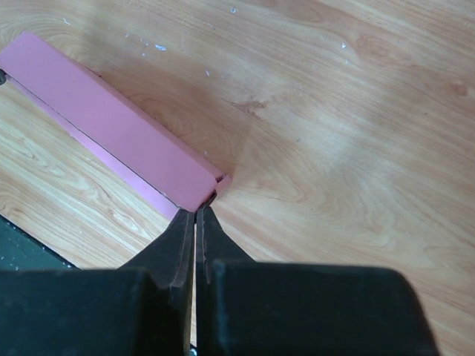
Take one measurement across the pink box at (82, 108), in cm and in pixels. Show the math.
Real size ≈ 12.5 cm
Edge pixels: (5, 49), (203, 201)
Size in the image = √((203 − 5)² + (201 − 49)²) = 250 px
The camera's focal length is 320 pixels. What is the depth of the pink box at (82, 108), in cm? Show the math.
Distance = focal length × real size ÷ size in the image = 320 × 12.5 ÷ 250 = 16.0 cm
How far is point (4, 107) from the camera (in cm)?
27.8
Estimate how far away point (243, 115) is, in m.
0.21
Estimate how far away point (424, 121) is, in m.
0.18
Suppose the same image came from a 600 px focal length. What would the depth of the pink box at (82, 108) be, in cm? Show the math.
Distance = focal length × real size ÷ size in the image = 600 × 12.5 ÷ 250 = 30.0 cm
